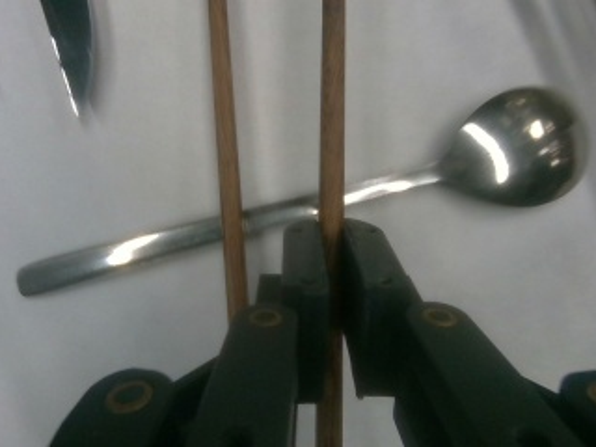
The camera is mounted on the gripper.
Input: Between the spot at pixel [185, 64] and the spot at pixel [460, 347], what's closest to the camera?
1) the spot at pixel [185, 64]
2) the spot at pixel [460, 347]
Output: 2
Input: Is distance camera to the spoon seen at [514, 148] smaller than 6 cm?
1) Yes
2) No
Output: 2
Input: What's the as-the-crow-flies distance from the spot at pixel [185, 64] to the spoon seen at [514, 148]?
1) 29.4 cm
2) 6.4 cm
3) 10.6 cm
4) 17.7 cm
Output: 3
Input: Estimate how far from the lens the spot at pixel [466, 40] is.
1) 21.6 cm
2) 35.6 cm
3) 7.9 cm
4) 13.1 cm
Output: 4
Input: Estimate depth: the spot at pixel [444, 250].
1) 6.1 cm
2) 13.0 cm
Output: 2
